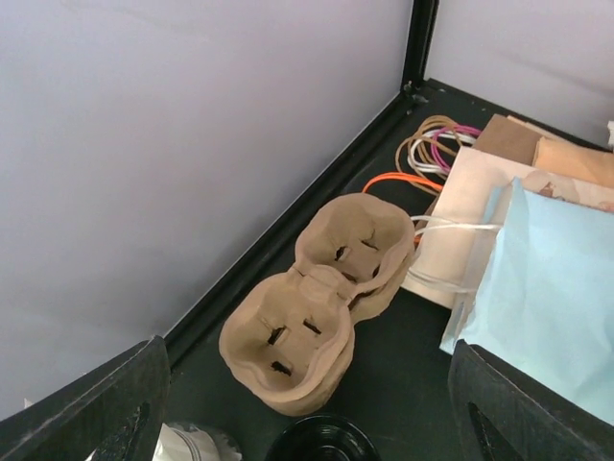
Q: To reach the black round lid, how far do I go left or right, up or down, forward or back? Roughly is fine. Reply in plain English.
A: To land the fingertips on the black round lid, translate the gripper 0.01 metres to the right, 0.21 metres down and 0.13 metres forward.
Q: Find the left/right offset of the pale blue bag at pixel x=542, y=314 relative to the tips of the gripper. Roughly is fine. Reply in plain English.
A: The horizontal offset in the image from the tool tip to the pale blue bag is 0.23 metres to the right.
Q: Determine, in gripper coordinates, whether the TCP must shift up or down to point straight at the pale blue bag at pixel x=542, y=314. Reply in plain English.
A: In the gripper frame, pointing straight at the pale blue bag at pixel x=542, y=314 requires the gripper to move down.
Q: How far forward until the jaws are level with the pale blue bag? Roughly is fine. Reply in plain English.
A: Only counting the approach direction, the pale blue bag is forward of the fingertip plane by 0.23 metres.
